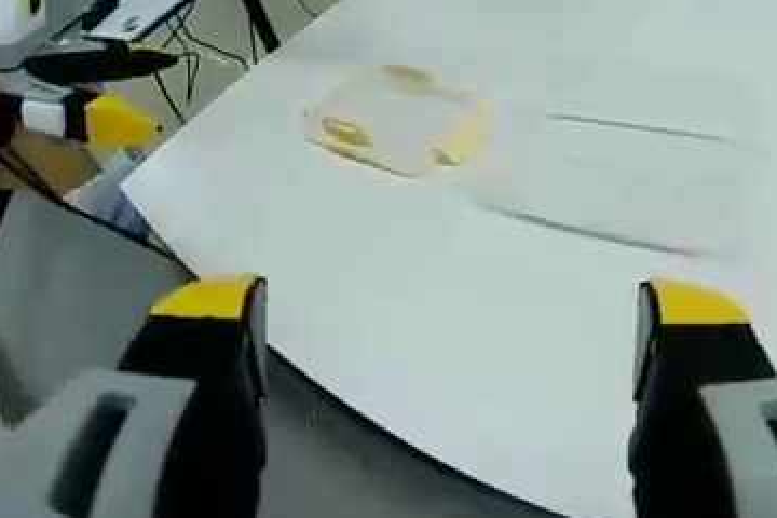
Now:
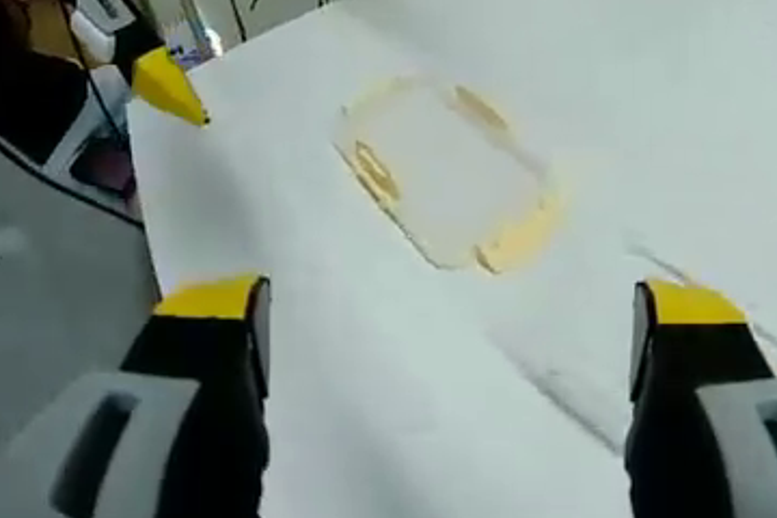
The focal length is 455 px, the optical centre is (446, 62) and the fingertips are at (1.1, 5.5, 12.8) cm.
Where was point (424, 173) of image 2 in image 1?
[381, 124]
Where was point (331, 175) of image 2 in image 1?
[309, 155]
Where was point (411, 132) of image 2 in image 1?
[363, 104]
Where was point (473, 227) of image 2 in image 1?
[430, 144]
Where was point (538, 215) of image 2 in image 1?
[474, 121]
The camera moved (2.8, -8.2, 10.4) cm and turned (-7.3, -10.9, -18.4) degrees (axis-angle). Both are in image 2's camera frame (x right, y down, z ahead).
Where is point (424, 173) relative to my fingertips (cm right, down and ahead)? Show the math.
In image 1: (381, 124)
Lens distortion: small
Corrected for the turn = (381, 124) rotated by (7.3, 10.9, 18.4) degrees = (460, 57)
Shift in y = 57 − 173 = -116 px
Pixels from centre = 57 − 62 = -5 px
Depth = (focal length × move down − pixels from centre × move ahead) / shift = (455 × (-8.2) − (-5) × 10.4) / (-116) = (-3731 − (-52)) / (-116) = -3679 / (-116) = 31.7 cm
Right of the camera ≈ -1.6 cm
Down from the camera ≈ 7.9 cm
Offset = (right, down, depth) − fingertips = (-1.6, 7.9, 31.7) − (1.1, 5.5, 12.8) = (-2.7, 2.4, 18.9) cm
Would the fingertips close on that exact spot? no
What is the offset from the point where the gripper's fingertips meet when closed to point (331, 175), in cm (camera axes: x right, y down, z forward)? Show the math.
In image 1: (309, 155)
Lens distortion: small
Corrected for the turn = (309, 155) rotated by (7.3, 10.9, 18.4) degrees = (387, 62)
Shift in y = 62 − 175 = -113 px
Pixels from centre = 62 − 62 = 0 px
Depth = (focal length × move down − pixels from centre × move ahead) / shift = (455 × (-8.2) − 0 × 10.4) / (-113) = (-3731 − 0) / (-113) = -3731 / (-113) = 33.0 cm
Right of the camera ≈ -8.7 cm
Down from the camera ≈ 8.6 cm
Offset = (right, down, depth) − fingertips = (-8.7, 8.6, 33.0) − (1.1, 5.5, 12.8) = (-9.8, 3.1, 20.2) cm
Would the fingertips close on that exact spot? no
